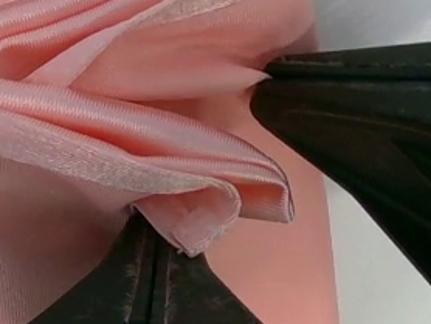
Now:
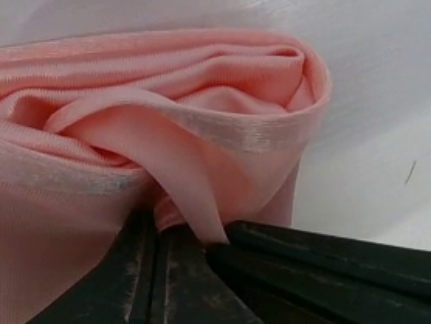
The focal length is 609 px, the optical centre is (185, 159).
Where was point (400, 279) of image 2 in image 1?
moved
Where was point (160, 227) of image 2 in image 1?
moved
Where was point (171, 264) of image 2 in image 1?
on the gripper
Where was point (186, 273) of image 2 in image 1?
on the gripper
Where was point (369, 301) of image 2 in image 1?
moved
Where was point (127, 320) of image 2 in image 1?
on the gripper
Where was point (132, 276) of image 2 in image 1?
on the gripper
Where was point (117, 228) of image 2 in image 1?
moved
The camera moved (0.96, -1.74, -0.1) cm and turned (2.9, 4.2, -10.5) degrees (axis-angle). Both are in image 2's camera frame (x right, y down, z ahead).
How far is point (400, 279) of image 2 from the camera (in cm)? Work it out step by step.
In image 1: it moved, so can't triangulate
Depth by eye: about 10.0 cm
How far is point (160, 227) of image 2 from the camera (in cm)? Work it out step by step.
In image 1: it moved, so can't triangulate
Depth by eye: about 12.9 cm
